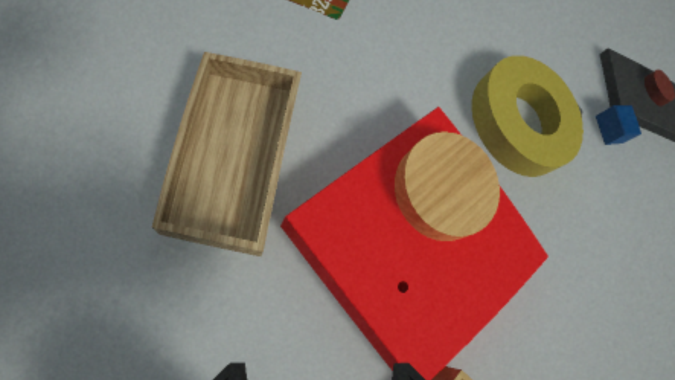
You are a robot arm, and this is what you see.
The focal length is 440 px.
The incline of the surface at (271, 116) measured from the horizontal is 0 degrees.
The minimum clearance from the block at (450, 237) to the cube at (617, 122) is 4 inches.
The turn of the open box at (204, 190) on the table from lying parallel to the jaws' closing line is 80 degrees.
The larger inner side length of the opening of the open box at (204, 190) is 3 inches.
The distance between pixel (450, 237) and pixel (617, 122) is 6 inches.
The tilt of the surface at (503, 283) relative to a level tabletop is 0 degrees.
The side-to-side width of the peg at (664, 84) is 1 inch.
